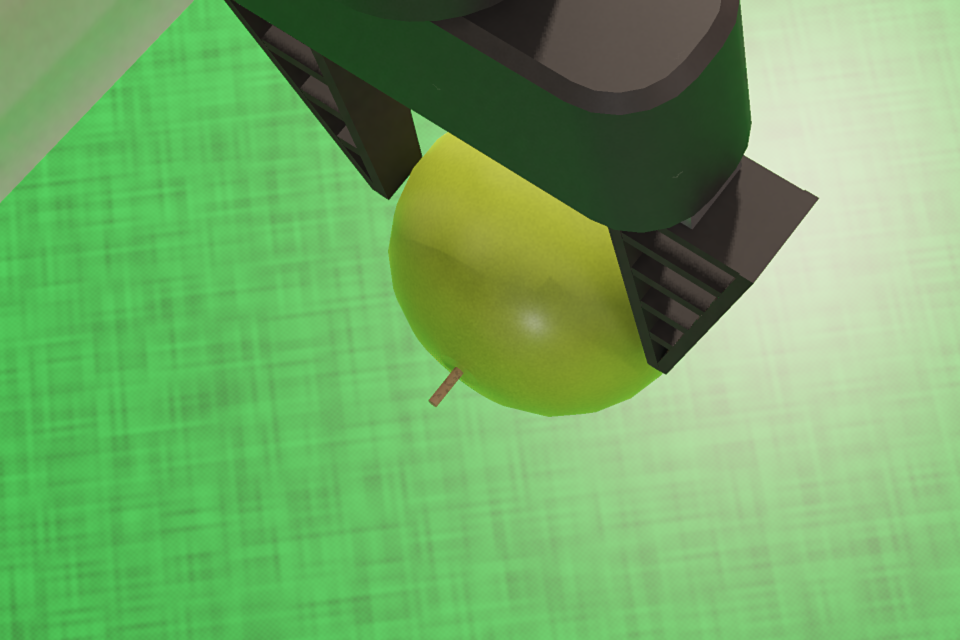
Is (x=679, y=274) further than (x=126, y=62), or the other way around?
(x=679, y=274)

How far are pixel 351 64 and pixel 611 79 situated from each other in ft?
0.25

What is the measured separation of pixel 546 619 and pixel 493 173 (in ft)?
0.69

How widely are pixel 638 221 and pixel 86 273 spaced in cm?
36.2

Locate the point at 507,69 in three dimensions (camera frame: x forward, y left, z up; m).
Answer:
(0.470, -0.005, 0.044)

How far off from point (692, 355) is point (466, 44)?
1.139 ft

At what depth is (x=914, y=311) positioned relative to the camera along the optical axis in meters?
0.81

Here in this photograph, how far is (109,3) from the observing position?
0.29 m

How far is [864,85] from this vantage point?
0.85 m

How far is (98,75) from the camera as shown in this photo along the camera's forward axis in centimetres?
29.8

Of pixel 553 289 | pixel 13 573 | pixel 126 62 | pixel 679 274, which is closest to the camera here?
pixel 126 62

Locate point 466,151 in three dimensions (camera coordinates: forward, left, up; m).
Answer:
(0.603, 0.003, 0.038)

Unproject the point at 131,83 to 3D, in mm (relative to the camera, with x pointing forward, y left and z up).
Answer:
(859, 112, 76)

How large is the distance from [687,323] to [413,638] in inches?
9.26

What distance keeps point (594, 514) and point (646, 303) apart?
0.23 m

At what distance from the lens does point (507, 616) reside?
2.525 ft

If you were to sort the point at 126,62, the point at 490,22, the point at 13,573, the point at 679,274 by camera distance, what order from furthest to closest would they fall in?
the point at 13,573, the point at 679,274, the point at 490,22, the point at 126,62

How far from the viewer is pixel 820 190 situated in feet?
2.74

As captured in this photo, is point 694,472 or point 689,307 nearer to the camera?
point 689,307

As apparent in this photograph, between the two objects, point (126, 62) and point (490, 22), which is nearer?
point (126, 62)

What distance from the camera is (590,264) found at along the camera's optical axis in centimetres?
58.8

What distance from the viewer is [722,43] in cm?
46.5

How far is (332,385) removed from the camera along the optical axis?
0.81 meters
